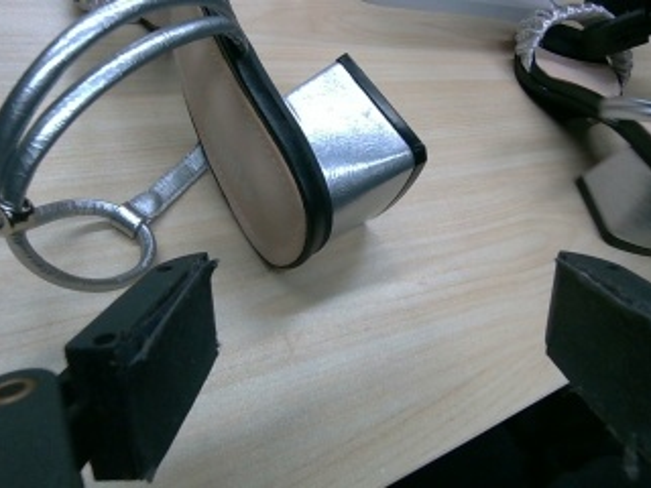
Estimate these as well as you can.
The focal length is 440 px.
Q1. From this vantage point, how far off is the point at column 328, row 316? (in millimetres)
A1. 159

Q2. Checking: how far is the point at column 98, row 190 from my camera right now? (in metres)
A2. 0.16

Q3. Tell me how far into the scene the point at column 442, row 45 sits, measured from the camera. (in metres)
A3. 0.31

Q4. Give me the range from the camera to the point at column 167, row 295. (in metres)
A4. 0.08

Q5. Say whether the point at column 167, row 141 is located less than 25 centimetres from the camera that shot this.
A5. Yes.

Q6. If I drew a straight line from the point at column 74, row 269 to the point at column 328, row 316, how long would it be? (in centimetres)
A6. 8

